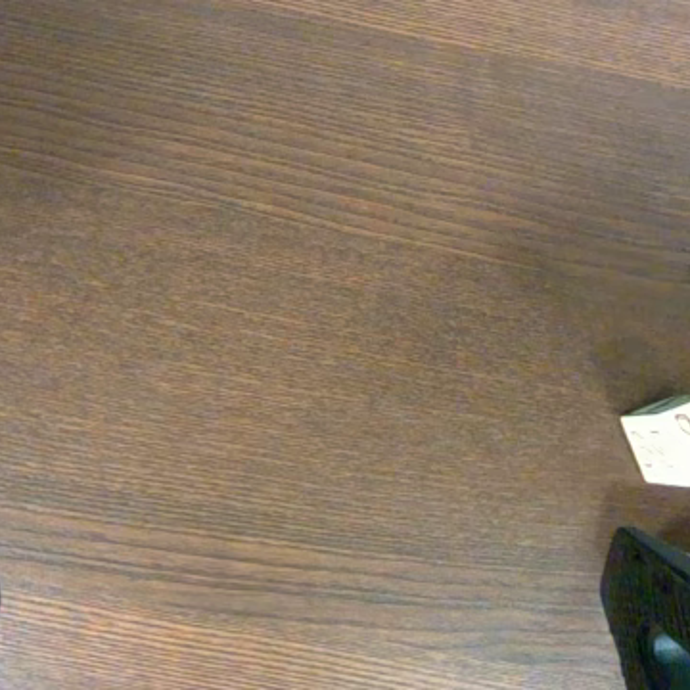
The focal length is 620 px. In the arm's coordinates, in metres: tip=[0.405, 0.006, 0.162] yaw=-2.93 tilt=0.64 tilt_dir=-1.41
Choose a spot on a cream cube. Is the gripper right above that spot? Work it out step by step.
Cream cube: pixel (683, 432)
Where the gripper would land: (285, 501)
Error right in the image: about 0.157 m
Error up in the image: about 0.029 m
Image right, in the arm's axes = (cos(yaw), sin(yaw)) = (cos(-2.93), sin(-2.93)) = (-0.978, -0.210)
Image up, in the arm's axes = (-sin(yaw), cos(yaw)) = (0.210, -0.978)
Move = error right * image right + error up * image up = 0.157 * (-0.978, -0.210) + 0.029 * (0.210, -0.978) = (-0.147, -0.061) m
Goal = tip + move = (0.405, 0.006) + (-0.147, -0.061) = (0.258, -0.055) m
Distance to move = sqrt((-0.147)^2 + (-0.061)^2) = 0.159 m
Lined up (within 0.02 m)? 0.159 >= 0.02, so no
